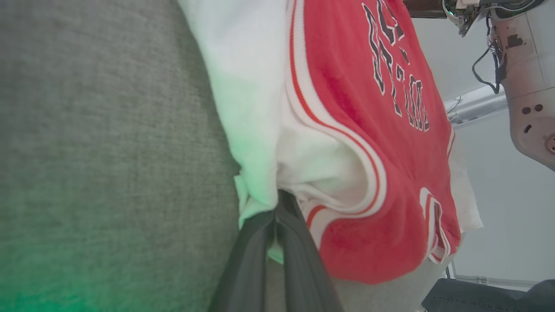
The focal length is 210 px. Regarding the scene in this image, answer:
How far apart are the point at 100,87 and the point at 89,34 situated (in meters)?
0.012

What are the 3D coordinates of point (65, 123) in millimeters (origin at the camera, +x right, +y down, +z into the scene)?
(-45, -9, 43)

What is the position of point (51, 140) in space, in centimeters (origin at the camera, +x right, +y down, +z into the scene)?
(-4.6, -0.5, 4.1)

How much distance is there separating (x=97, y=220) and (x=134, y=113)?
0.027 metres

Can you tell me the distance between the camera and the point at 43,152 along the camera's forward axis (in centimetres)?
4.0

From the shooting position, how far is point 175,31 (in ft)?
0.204

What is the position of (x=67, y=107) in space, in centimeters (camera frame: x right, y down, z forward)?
(-4.5, -1.2, 4.3)

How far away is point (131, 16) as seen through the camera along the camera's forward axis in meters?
0.052

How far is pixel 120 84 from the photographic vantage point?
52mm

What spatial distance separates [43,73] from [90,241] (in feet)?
0.122

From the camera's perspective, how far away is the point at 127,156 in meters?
0.053

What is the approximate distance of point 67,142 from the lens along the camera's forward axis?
1.70 inches

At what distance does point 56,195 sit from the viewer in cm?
4.2

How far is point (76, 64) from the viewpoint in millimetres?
44

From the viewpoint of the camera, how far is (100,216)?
0.049 metres

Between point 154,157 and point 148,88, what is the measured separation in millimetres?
19

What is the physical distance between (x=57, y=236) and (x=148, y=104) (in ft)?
0.121

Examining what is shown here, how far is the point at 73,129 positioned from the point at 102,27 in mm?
25
